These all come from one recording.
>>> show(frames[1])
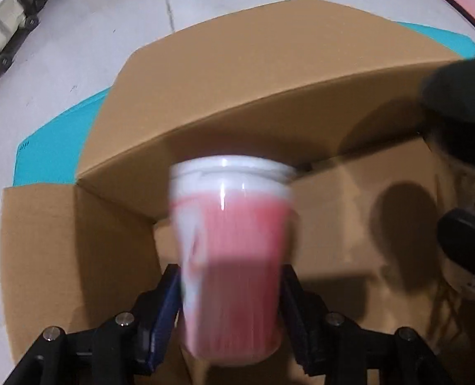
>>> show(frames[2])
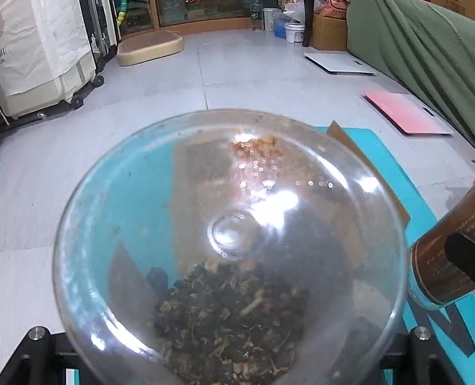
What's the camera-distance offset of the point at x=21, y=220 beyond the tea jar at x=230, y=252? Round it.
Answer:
Roughly 36 cm.
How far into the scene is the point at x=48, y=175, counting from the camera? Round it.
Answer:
Roughly 53 cm.
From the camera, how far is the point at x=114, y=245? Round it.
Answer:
Roughly 7 cm.
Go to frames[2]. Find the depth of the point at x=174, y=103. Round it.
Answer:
Roughly 73 cm.
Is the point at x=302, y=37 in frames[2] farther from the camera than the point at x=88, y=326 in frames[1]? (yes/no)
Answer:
Yes.
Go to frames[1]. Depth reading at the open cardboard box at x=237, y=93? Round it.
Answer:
Roughly 10 cm.
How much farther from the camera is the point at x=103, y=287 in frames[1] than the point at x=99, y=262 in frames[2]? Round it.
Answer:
4 cm.
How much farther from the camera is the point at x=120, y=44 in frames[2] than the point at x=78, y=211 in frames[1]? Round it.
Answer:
122 cm.
